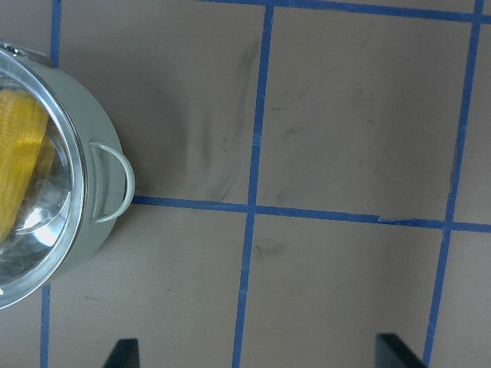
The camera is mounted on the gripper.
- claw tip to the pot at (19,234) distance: 32.9 centimeters.
